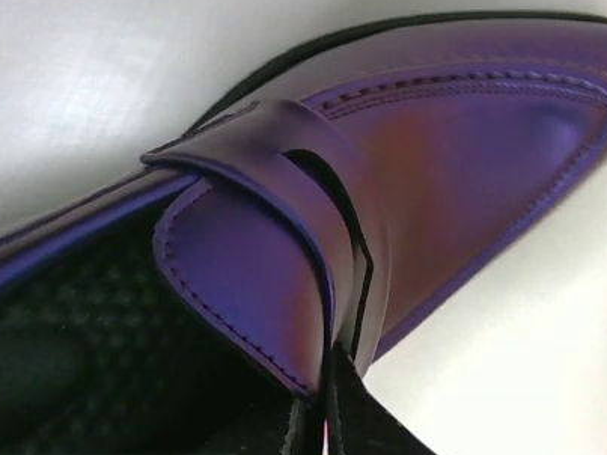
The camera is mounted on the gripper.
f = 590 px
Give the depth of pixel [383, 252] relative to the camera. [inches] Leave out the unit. 6.6
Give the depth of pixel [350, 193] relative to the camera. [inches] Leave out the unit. 6.0
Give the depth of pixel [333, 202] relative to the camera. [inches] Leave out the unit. 5.8
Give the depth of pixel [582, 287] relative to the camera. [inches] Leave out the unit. 9.6
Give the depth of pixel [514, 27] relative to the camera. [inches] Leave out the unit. 7.3
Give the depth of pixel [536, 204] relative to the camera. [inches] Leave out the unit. 7.5
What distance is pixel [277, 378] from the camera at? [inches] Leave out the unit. 4.4
